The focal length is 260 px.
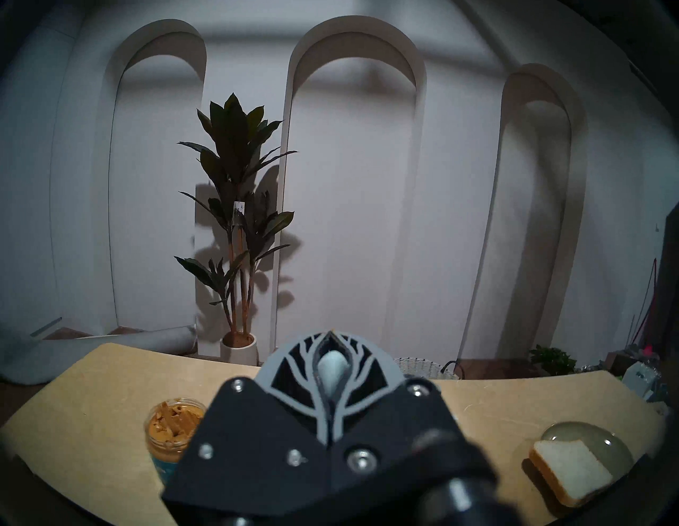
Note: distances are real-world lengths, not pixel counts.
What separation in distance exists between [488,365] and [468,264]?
925 mm

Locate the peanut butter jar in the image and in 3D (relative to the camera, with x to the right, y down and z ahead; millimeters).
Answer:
(174,426), at (-173, 180, 246)

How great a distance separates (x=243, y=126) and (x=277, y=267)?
87.5cm

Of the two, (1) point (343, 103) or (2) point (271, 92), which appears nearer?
(2) point (271, 92)

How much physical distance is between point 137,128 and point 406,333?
231.2 centimetres

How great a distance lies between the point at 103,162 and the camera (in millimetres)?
1525

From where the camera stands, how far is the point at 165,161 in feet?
5.238

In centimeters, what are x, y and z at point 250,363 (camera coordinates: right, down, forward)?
(-50.0, 61.8, 150.8)

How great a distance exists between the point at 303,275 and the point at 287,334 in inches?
18.53

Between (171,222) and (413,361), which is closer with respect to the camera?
(413,361)

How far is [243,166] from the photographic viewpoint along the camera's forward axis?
1.290 m

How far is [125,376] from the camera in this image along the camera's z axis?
15.48 inches

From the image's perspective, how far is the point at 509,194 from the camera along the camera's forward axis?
1.699m

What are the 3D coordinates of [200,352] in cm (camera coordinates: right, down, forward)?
(-90.5, 62.1, 167.5)

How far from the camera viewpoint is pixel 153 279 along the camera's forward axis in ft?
5.783

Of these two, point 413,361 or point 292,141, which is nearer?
point 413,361

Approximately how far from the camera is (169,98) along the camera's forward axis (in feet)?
4.960

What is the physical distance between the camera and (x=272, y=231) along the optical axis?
4.851 feet
